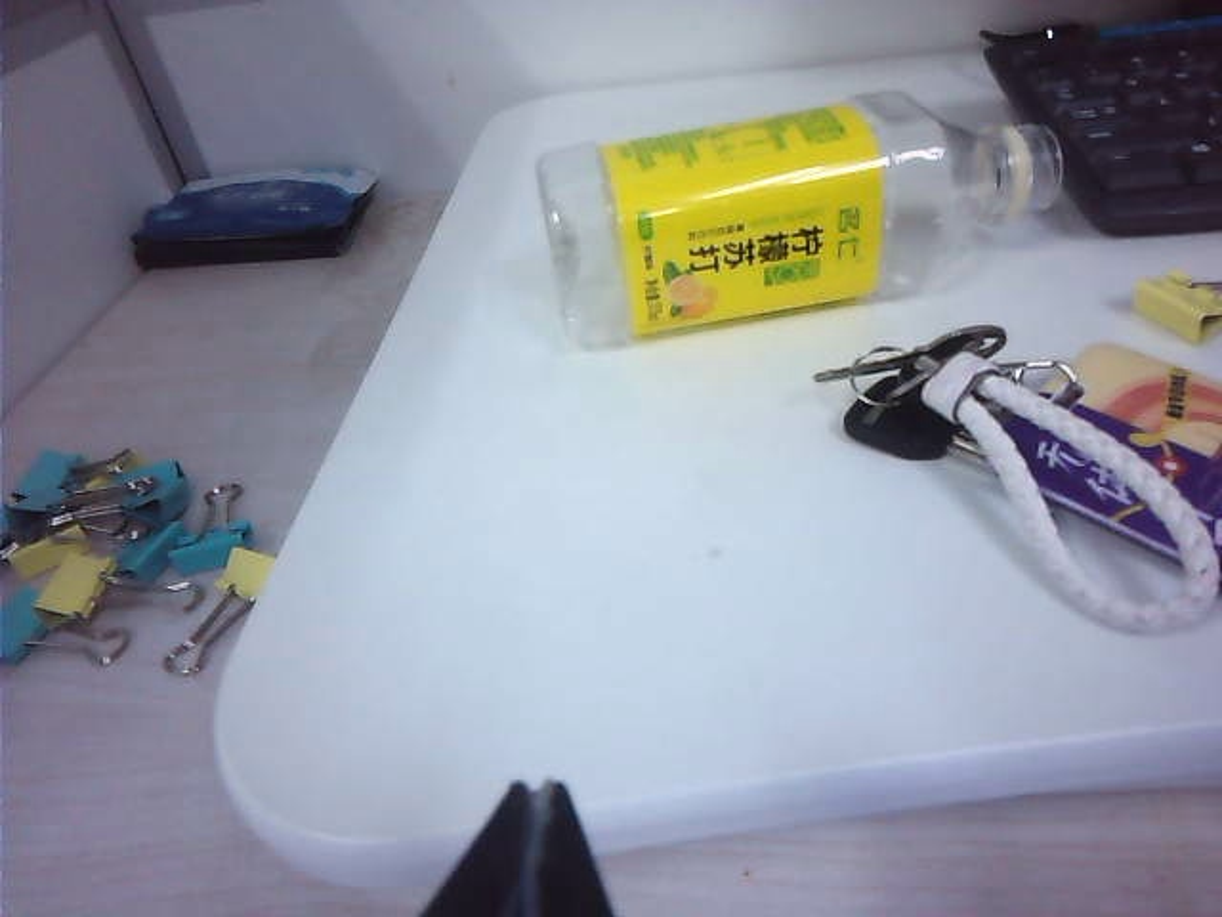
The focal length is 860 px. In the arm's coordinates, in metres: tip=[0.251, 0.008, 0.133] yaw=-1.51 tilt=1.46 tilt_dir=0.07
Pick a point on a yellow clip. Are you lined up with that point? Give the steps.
Yellow clip: pixel (1186, 304)
Going straight down, the gripper lands: below the image
Error right in the image ≈ 0.172 m
Error up in the image ≈ 0.187 m
Image right, in the arm's axes = (cos(yaw), sin(yaw)) = (cos(-1.51), sin(-1.51)) = (0.061, -0.998)
Image up, in the arm's axes = (-sin(yaw), cos(yaw)) = (0.998, 0.061)
Move = error right × image right + error up × image up = 0.172 × (0.061, -0.998) + 0.187 × (0.998, 0.061) = (0.197, -0.160) m
Goal = tip + move = (0.251, 0.008) + (0.197, -0.160) = (0.448, -0.152) m
Length of the move = √(0.197² + (-0.160)²) = 0.254 m
Lined up (within 0.02 m)? 0.254 ≥ 0.02, so no
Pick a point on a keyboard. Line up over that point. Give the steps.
Keyboard: pixel (1127, 96)
Going straight down, the gripper lands: below the image
Error right in the image ≈ 0.205 m
Error up in the image ≈ 0.313 m
Image right, in the arm's axes = (cos(yaw), sin(yaw)) = (cos(-1.51), sin(-1.51)) = (0.061, -0.998)
Image up, in the arm's axes = (-sin(yaw), cos(yaw)) = (0.998, 0.061)
Move = error right × image right + error up × image up = 0.205 × (0.061, -0.998) + 0.313 × (0.998, 0.061) = (0.325, -0.185) m
Goal = tip + move = (0.251, 0.008) + (0.325, -0.185) = (0.576, -0.177) m
Length of the move = √(0.325² + (-0.185)²) = 0.374 m
Lined up to begin with (within 0.02 m)? 0.374 ≥ 0.02, so no
